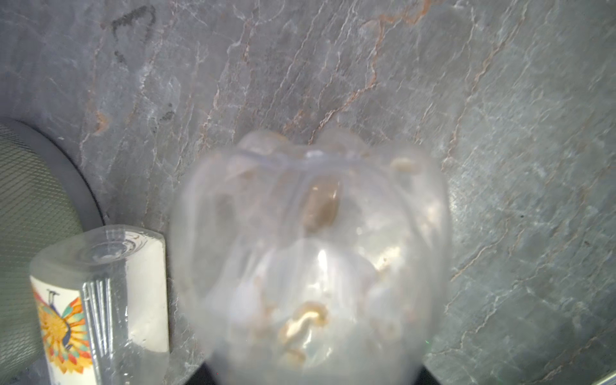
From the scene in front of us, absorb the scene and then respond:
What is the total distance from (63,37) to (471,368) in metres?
0.41

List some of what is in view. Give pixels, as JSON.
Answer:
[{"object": "clear bottle", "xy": [310, 249]}]

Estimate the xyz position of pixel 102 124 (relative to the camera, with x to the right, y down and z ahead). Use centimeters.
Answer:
(-17.9, -4.9, 18.4)

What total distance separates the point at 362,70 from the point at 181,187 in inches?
6.48

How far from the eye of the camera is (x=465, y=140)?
14.0 cm

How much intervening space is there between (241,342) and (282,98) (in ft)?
0.45

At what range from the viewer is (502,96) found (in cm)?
13.3

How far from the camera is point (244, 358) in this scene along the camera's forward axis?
68 mm

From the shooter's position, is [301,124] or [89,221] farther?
[89,221]

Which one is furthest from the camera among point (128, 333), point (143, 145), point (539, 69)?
point (143, 145)

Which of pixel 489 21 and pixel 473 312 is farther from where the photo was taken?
pixel 473 312

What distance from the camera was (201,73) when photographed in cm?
16.3

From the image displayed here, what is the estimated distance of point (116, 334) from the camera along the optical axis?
0.481ft

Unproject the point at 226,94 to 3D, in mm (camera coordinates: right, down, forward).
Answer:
(-64, -64, 162)

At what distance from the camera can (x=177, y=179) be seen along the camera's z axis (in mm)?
180

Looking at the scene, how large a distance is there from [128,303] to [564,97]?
0.31 m

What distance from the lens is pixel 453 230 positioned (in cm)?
15.0

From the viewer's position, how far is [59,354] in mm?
138
